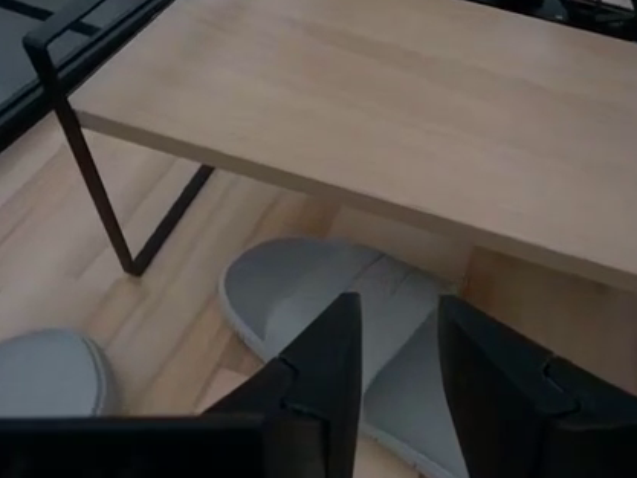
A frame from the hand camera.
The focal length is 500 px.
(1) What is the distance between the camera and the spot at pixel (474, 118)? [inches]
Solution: 10.0
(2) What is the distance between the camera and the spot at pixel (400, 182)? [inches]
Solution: 8.8
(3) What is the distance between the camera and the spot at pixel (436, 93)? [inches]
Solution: 10.4
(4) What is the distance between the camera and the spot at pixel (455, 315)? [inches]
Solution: 3.6
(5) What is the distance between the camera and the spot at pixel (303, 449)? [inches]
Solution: 1.9
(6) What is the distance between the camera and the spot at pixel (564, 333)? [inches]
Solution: 13.5
